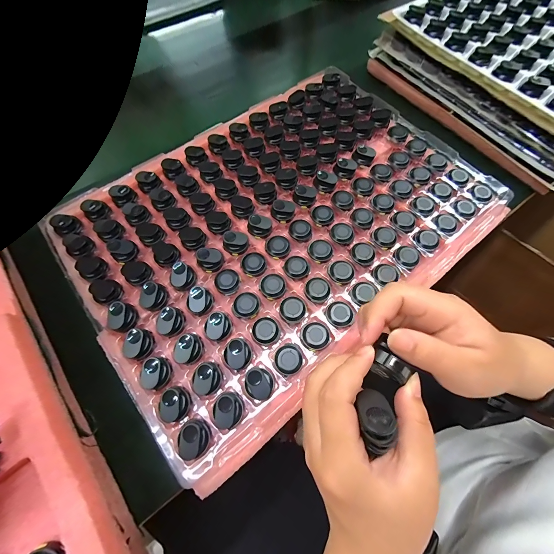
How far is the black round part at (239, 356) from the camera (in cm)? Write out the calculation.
Endpoints: (237, 338), (237, 370)
Real size ≈ 3.3 cm
Size in pixels = 370 − 338 = 32 px
Focal length ≈ 260 px
Depth = focal length × real size / size in pixels = 260 × 3.3 / 32 = 26.8 cm
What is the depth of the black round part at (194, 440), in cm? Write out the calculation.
Endpoints: (193, 418), (193, 460)
Real size ≈ 3.7 cm
Size in pixels = 460 − 418 = 42 px
Depth = focal length × real size / size in pixels = 260 × 3.7 / 42 = 22.9 cm
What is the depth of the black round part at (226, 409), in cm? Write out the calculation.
Endpoints: (228, 392), (228, 430)
Real size ≈ 3.5 cm
Size in pixels = 430 − 392 = 38 px
Depth = focal length × real size / size in pixels = 260 × 3.5 / 38 = 23.9 cm
